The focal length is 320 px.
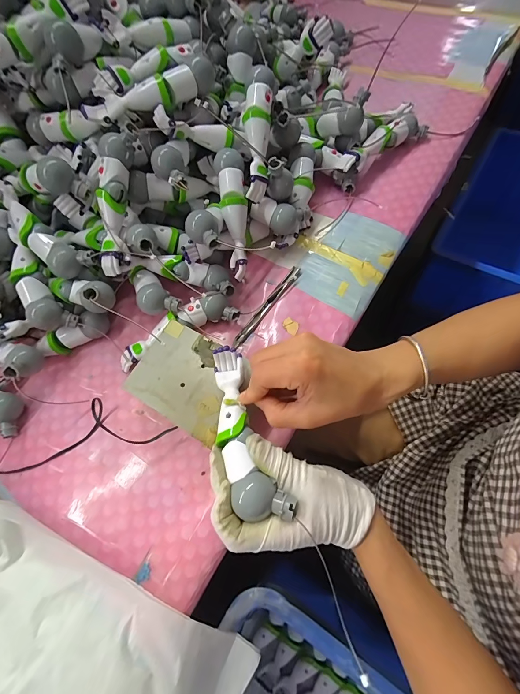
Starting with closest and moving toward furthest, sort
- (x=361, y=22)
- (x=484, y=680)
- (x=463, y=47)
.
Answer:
(x=484, y=680) → (x=463, y=47) → (x=361, y=22)

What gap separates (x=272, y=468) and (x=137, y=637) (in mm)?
205

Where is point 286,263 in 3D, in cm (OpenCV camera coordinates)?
(3.5, -11.3, 42.5)

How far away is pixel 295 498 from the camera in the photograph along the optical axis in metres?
0.25

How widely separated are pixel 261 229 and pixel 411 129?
26.7cm

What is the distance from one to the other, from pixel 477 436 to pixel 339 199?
36.1 centimetres

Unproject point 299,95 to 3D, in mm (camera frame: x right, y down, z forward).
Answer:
(55, -358, 450)

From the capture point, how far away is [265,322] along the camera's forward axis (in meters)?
0.40

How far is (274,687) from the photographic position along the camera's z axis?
0.47m

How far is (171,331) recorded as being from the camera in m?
0.35

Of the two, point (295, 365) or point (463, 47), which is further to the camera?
point (463, 47)

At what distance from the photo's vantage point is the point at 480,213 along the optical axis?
0.91 meters

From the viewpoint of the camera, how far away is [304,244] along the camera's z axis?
43.2 cm

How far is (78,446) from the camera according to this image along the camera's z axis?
363 millimetres

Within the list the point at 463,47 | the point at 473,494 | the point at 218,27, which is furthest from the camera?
the point at 463,47

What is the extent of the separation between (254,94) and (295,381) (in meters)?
0.34

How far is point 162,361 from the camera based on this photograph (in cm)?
33.4

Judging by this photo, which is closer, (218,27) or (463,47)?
(218,27)

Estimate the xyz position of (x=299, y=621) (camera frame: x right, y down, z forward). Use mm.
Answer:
(40, 277, 320)

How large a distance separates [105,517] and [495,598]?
0.38 meters

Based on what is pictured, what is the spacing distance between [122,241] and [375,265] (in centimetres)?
31.1

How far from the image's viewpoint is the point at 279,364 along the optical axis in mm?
243

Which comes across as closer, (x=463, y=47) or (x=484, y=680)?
(x=484, y=680)
